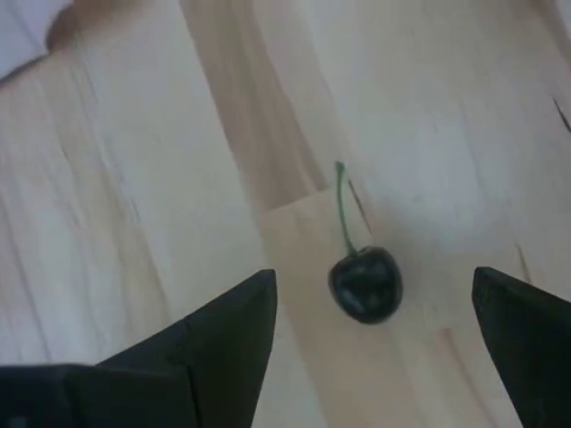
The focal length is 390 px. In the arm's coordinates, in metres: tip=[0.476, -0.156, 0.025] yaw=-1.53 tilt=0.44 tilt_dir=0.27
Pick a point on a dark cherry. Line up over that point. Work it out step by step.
Dark cherry: pixel (364, 283)
Spot straight below the gripper: (376, 277)
Gap right in the image: about -0.004 m
Gap up in the image: about -0.002 m
Image right, in the arm's axes = (cos(yaw), sin(yaw)) = (cos(-1.53), sin(-1.53)) = (0.041, -0.999)
Image up, in the arm's axes = (-sin(yaw), cos(yaw)) = (0.999, 0.041)
Move = gap right * image right + gap up * image up = -0.004 * (0.041, -0.999) + (-0.002) * (0.999, 0.041) = (-0.002, 0.004) m
New position = tip + move = (0.476, -0.156) + (-0.002, 0.004) = (0.474, -0.152) m
Distance to move = sqrt((-0.002)^2 + 0.004^2) = 0.004 m
Already lined up (within 0.02 m)? 0.004 < 0.02, so yes
